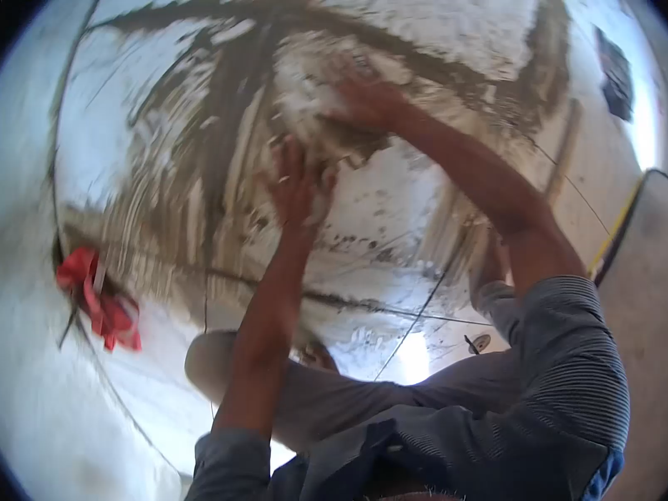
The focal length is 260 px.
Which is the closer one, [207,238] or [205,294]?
[207,238]

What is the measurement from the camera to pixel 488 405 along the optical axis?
243 millimetres

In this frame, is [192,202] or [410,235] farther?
[410,235]

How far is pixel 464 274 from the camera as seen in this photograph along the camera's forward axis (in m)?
0.563

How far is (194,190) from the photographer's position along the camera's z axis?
0.411 metres

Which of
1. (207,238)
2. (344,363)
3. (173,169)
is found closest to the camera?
(173,169)

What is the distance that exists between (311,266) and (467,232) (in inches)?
13.54

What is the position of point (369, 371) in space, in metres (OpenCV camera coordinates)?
(0.103, 0.358, 0.696)

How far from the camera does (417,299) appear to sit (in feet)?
1.902

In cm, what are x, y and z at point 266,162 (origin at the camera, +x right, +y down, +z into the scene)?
(-11.5, -14.8, 40.5)

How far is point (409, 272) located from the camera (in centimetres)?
53.9

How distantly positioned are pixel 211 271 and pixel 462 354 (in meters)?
0.753

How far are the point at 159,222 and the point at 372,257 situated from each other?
1.455 feet

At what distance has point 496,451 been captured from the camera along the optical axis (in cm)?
10.3

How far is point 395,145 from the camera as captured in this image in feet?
1.358

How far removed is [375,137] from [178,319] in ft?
1.972

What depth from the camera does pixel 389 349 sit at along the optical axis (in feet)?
2.162

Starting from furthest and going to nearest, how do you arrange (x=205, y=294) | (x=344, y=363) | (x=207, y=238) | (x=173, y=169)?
(x=344, y=363) > (x=205, y=294) > (x=207, y=238) > (x=173, y=169)

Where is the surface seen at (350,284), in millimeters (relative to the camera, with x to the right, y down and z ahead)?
(35, 71, 542)

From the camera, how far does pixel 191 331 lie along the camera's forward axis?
562 mm

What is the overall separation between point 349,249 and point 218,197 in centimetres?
26.8

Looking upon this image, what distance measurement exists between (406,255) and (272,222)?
0.904 feet
